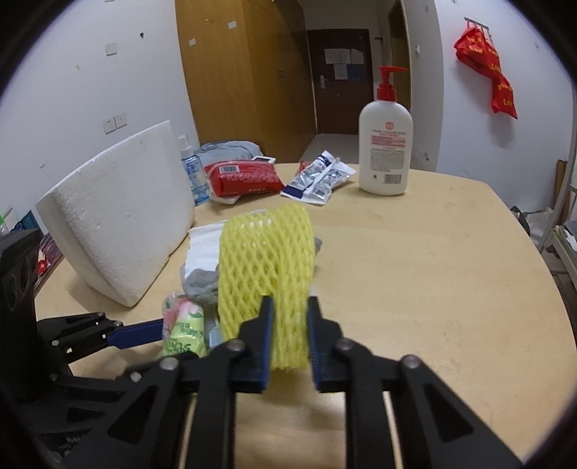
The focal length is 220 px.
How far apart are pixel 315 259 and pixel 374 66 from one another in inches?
158.23

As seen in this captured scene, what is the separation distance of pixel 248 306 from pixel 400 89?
117.73 inches

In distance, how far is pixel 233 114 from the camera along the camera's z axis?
1.425m

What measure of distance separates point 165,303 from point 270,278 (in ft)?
0.348

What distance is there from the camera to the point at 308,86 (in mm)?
2745

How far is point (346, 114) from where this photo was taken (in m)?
3.278

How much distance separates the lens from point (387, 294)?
18.7 centimetres

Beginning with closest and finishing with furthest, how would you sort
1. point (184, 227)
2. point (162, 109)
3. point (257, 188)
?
point (184, 227)
point (257, 188)
point (162, 109)

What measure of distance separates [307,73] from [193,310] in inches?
145.51

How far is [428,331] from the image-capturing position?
0.492 ft

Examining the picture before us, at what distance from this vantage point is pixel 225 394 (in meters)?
0.052

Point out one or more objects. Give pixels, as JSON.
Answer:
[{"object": "small spray bottle", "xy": [192, 172]}]

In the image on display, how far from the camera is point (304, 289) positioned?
0.369 ft

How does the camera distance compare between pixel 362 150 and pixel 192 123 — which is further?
pixel 192 123

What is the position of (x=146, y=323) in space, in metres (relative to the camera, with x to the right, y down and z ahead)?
(-0.114, 0.062, 0.143)

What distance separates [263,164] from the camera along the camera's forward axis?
35.3 cm

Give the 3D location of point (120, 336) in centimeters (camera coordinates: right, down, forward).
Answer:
(-13.0, 7.0, 12.3)

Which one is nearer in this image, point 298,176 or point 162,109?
point 298,176
